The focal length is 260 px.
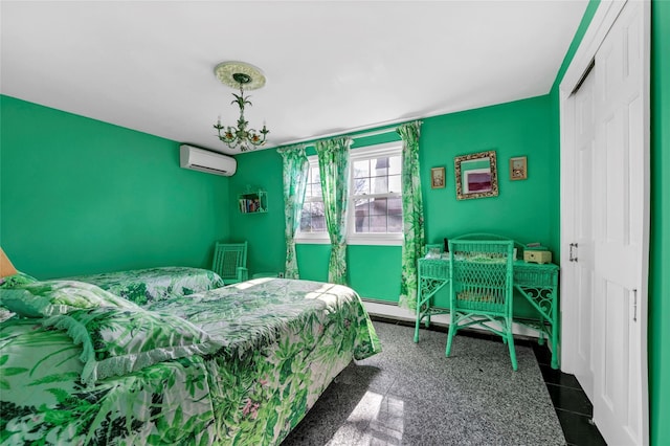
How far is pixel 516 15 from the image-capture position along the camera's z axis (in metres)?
1.61

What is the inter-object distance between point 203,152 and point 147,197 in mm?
1011

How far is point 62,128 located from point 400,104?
3.63 m

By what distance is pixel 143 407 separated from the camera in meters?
0.74

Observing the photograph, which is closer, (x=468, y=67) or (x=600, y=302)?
(x=600, y=302)

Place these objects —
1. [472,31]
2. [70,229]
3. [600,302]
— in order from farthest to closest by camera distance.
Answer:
1. [70,229]
2. [472,31]
3. [600,302]

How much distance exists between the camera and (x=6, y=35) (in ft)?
5.59

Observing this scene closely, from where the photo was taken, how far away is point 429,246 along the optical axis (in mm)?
2998

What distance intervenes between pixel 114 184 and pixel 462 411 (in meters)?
4.15

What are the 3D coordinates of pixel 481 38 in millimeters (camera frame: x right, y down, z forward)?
(1016, -1285, 1806)

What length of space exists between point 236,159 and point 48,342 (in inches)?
166

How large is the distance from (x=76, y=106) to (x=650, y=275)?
4.50m

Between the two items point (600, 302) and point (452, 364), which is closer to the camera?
point (600, 302)

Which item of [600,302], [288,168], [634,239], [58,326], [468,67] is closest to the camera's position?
[58,326]

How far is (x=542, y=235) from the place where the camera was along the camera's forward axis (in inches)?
103

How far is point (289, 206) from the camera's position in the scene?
13.0 feet

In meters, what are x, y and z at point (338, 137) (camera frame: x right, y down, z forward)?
(0.05, -1.18, 3.59)

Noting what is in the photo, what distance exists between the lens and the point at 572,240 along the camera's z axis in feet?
6.58

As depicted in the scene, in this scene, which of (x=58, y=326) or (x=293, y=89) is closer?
(x=58, y=326)

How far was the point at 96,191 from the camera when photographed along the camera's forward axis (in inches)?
119

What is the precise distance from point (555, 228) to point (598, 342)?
1.18m

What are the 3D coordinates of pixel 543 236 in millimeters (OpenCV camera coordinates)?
(2104, 132, 2615)

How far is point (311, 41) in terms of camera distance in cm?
181
